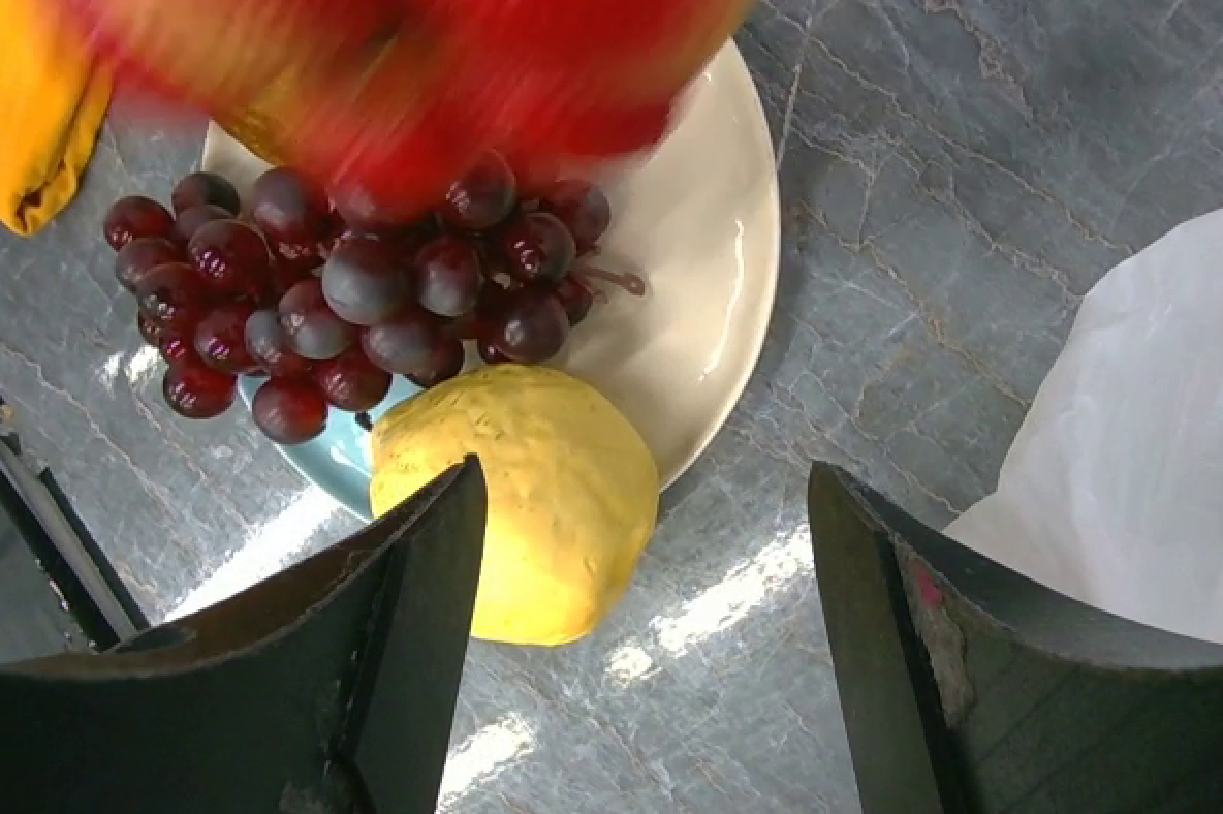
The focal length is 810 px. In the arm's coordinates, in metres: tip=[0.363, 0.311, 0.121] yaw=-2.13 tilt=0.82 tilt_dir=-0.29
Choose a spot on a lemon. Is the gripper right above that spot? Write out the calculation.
Lemon: at (567, 463)
Where the gripper would land: (745, 410)
Gap right in the image ≈ -0.035 m
Gap up in the image ≈ -0.006 m
Image right, in the arm's axes = (cos(yaw), sin(yaw)) = (cos(-2.13), sin(-2.13)) = (-0.531, -0.848)
Image up, in the arm's axes = (-sin(yaw), cos(yaw)) = (0.848, -0.531)
Move = gap right * image right + gap up * image up = -0.035 * (-0.531, -0.848) + (-0.006) * (0.848, -0.531) = (0.013, 0.033) m
Target = tip + move = (0.363, 0.311) + (0.013, 0.033) = (0.376, 0.344) m
Length of the move = sqrt(0.013^2 + 0.033^2) = 0.035 m
Lined up (within 0.02 m)? 0.035 >= 0.02, so no
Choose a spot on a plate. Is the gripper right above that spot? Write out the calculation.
Plate: at (672, 354)
Where the gripper would land: (745, 410)
Gap right in the image ≈ -0.021 m
Gap up in the image ≈ 0.018 m
Image right, in the arm's axes = (cos(yaw), sin(yaw)) = (cos(-2.13), sin(-2.13)) = (-0.531, -0.848)
Image up, in the arm's axes = (-sin(yaw), cos(yaw)) = (0.848, -0.531)
Move = gap right * image right + gap up * image up = -0.021 * (-0.531, -0.848) + 0.018 * (0.848, -0.531) = (0.026, 0.008) m
Target = tip + move = (0.363, 0.311) + (0.026, 0.008) = (0.389, 0.319) m
Length of the move = sqrt(0.026^2 + 0.008^2) = 0.027 m
Lined up (within 0.02 m)? 0.027 >= 0.02, so no
